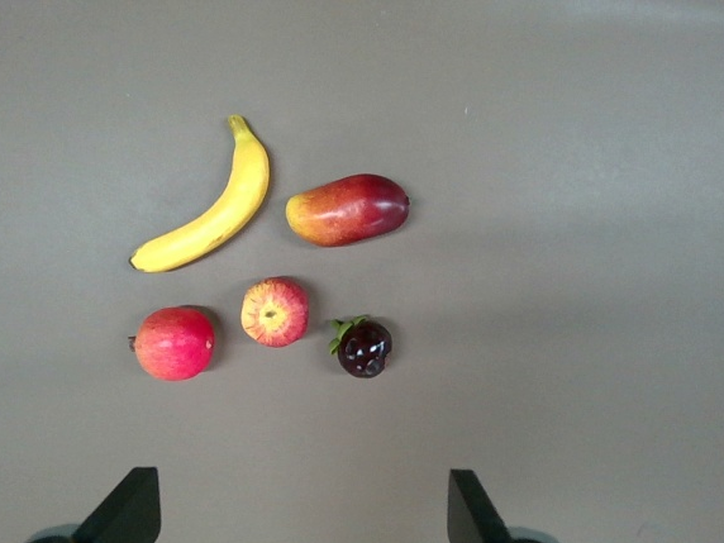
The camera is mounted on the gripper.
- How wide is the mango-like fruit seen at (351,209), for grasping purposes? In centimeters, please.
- Approx. 6.1 centimeters
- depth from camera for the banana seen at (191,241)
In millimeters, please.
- Approx. 499 millimeters
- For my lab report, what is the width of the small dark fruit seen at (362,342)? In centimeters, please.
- Approx. 6.1 centimeters
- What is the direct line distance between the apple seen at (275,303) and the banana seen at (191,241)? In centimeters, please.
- Approx. 10.9 centimeters
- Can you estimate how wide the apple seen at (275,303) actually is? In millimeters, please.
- Approx. 65 millimeters
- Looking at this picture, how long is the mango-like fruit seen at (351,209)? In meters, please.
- Approx. 0.119 meters
